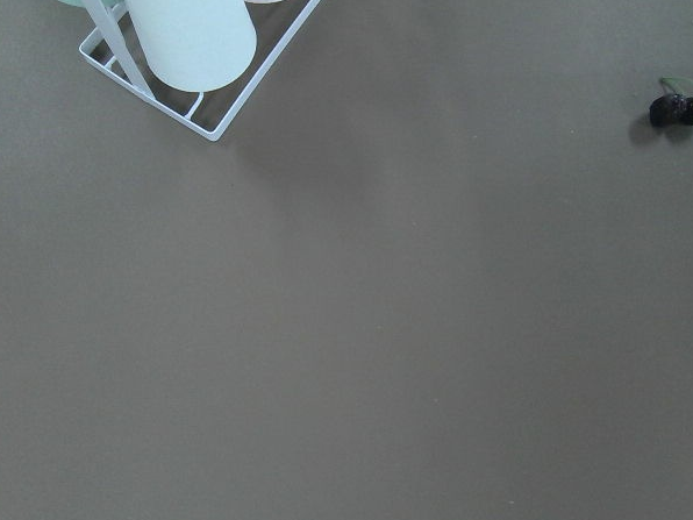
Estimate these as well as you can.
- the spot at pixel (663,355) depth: 42.9 centimetres
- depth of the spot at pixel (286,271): 42.5 centimetres
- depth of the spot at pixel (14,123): 43.7 centimetres
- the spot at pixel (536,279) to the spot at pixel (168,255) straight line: 29.3 centimetres
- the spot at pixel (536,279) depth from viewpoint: 43.5 centimetres
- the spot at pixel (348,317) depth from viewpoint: 42.0 centimetres
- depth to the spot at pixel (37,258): 41.5 centimetres
